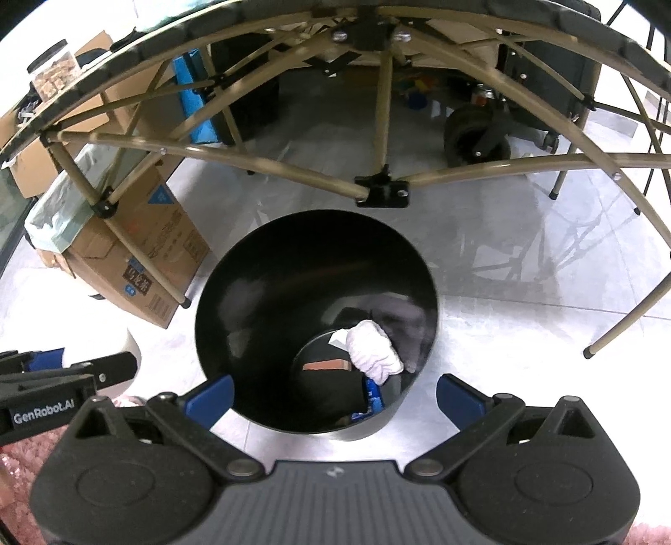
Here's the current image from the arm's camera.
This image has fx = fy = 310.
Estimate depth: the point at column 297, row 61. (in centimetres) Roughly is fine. 17 centimetres
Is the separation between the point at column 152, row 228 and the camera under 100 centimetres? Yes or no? Yes
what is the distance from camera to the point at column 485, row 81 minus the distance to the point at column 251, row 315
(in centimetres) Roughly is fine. -23 centimetres
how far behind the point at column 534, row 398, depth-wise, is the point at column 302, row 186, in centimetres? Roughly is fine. 31 centimetres
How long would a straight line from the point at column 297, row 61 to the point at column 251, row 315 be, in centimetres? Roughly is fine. 28 centimetres
